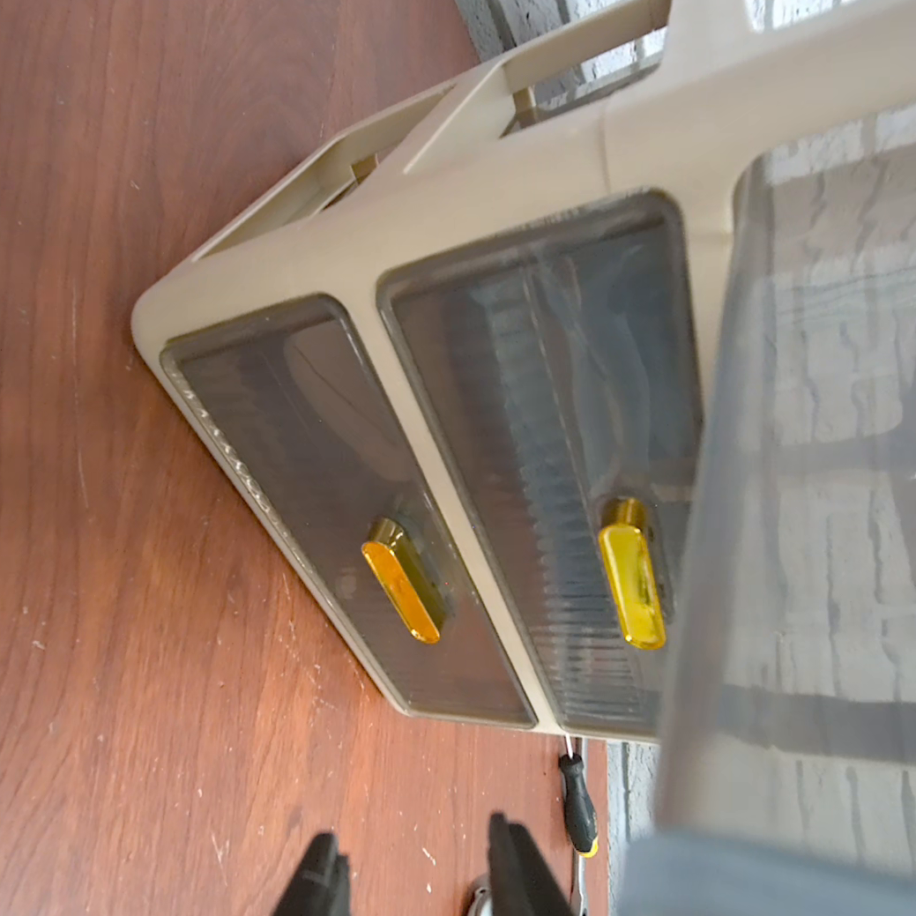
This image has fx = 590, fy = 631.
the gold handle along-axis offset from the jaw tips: 10.1 centimeters
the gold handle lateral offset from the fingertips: left: 0.8 centimeters
